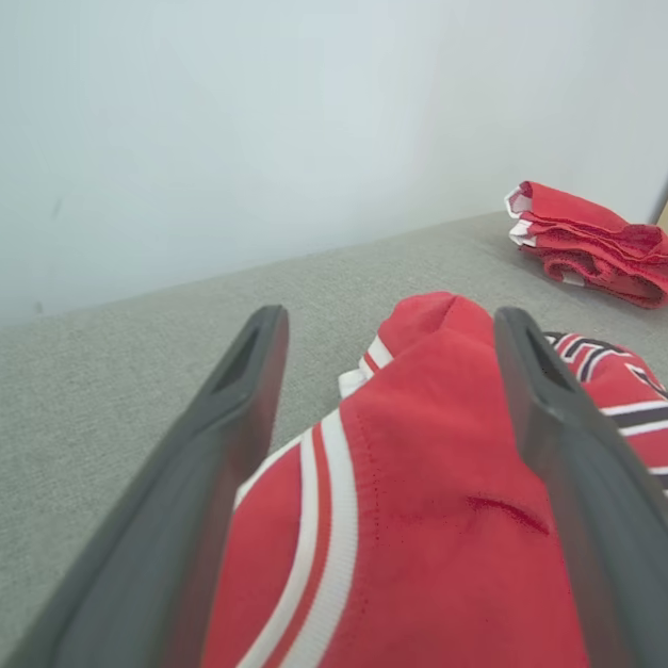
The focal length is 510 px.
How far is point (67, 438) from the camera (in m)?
0.22
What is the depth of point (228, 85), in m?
0.47
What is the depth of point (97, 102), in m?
0.41
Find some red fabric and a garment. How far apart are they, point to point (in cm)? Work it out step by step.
Red fabric: pixel (657, 270), depth ≈ 38.6 cm
Garment: pixel (345, 559), depth ≈ 12.9 cm
Gap in the image plane ≈ 24.4 cm
Depth gap = 38.6 - 12.9 = 25.7 cm
Distance = sqrt(gap in the image plane^2 + depth gap^2) = sqrt(24.4^2 + 25.7^2) = 35.4 cm
